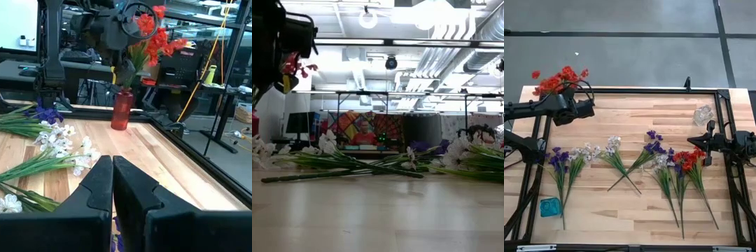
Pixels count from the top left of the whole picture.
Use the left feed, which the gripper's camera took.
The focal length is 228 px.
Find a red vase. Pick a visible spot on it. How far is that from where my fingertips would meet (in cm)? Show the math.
Where the fingertips would meet: pixel (116, 165), depth ~ 10.9 cm
Red vase: pixel (122, 109), depth ~ 68.7 cm
Ahead = object depth - fingertip depth = 68.7 - 10.9 = 57.8 cm
Right of the fingertips ~ 7.5 cm
Down from the fingertips ~ -7.0 cm
Distance = sqrt(ahead**2 + right**2 + down**2) = sqrt(57.8**2 + 7.5**2 + (-7.0)**2) = 58.7 cm
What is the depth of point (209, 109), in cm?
423.8
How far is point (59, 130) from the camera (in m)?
0.56
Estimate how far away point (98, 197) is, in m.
0.07
